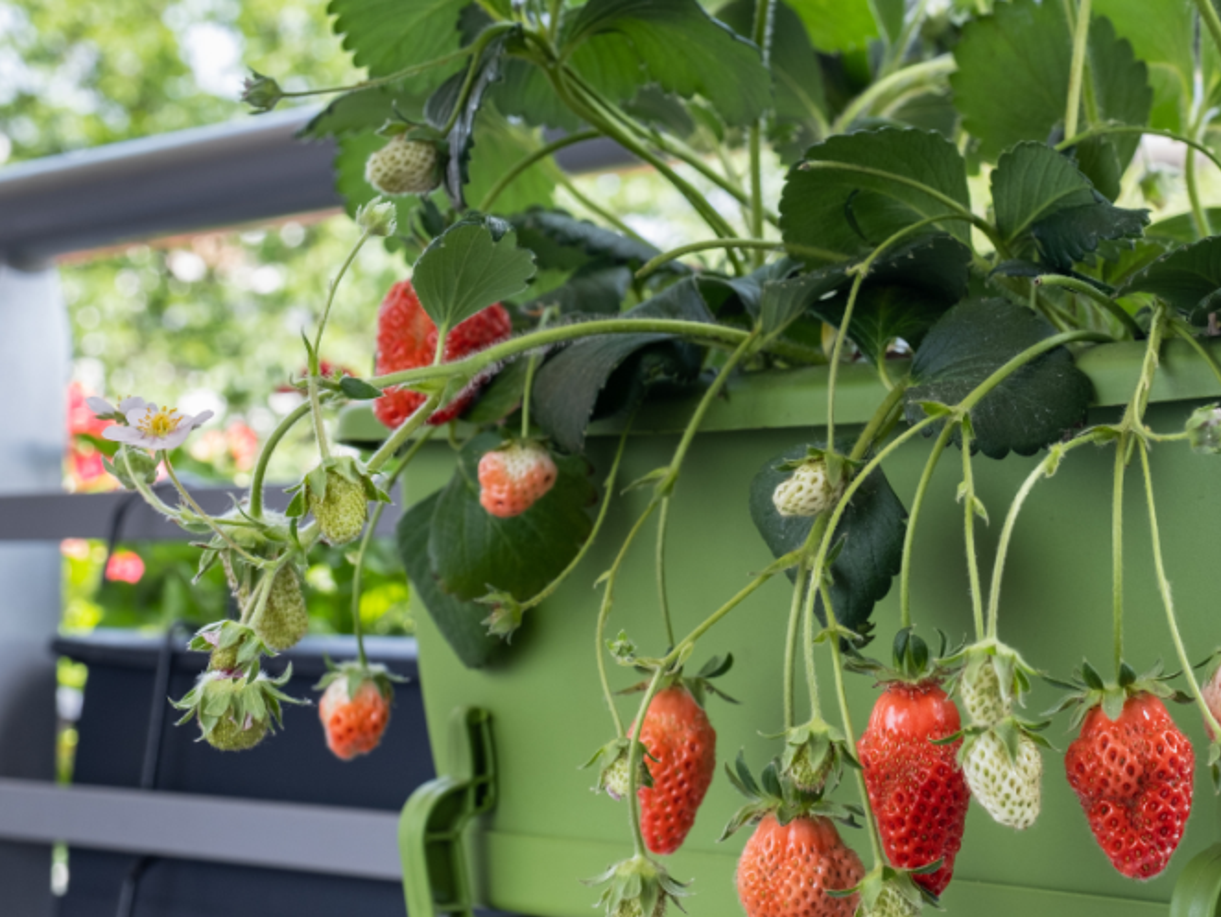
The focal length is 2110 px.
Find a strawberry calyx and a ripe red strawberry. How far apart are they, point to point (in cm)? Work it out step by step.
Strawberry calyx: pixel (781, 799), depth: about 55.2 cm
Ripe red strawberry: pixel (915, 779), depth: about 53.7 cm
Difference across the image: about 3.6 cm
Depth difference = 55.2 - 53.7 = 1.5 cm
Distance = sqrt(difference across the image^2 + depth difference^2) = sqrt(3.6^2 + 1.5^2) = 3.9 cm
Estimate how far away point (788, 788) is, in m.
0.548
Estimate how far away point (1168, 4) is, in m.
0.716
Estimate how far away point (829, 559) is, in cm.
55.4
